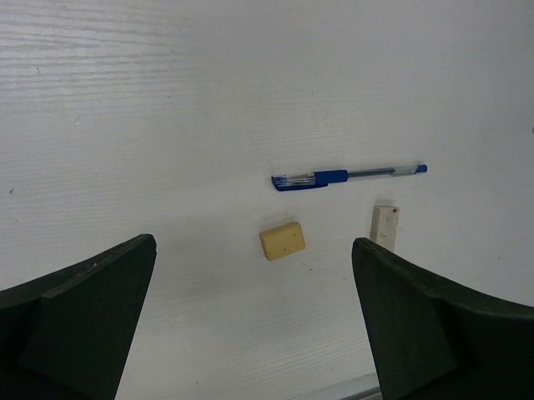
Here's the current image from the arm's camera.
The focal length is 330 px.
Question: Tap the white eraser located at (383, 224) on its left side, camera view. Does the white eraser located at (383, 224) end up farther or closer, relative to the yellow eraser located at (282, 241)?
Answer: farther

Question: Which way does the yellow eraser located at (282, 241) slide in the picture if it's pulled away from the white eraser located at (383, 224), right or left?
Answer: left

